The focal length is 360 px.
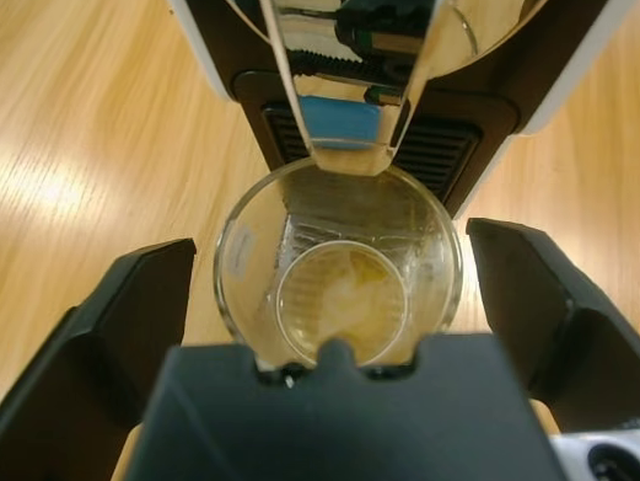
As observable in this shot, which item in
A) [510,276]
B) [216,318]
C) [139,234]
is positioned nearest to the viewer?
[510,276]

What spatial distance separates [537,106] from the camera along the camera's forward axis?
3.87 inches

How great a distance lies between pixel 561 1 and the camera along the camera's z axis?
73 millimetres

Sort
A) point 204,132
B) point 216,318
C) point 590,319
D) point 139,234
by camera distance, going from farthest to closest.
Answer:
point 204,132, point 139,234, point 216,318, point 590,319

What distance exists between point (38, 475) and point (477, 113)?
5.01 inches

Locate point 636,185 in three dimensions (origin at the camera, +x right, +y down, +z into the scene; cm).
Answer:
(19.6, -3.4, 22.1)

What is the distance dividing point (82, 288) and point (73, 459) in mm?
187

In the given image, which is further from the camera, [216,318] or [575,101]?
[575,101]

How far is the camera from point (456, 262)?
0.102 m

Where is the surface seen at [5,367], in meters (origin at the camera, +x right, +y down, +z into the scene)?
(-0.185, 0.074, 0.212)

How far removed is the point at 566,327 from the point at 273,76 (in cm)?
9.6

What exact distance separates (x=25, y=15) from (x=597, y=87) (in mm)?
452

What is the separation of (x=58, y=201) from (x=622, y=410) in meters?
0.302

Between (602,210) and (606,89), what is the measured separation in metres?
0.093

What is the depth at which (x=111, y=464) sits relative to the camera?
7.7cm

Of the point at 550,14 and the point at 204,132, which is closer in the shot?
the point at 550,14

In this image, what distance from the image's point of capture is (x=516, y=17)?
0.237 ft

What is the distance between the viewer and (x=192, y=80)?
277 mm

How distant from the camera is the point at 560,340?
0.075 m

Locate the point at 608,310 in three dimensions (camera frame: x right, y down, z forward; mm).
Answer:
(57, 14, 69)

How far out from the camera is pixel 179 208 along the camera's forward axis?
24.0 cm

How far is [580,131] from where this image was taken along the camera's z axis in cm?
23.8
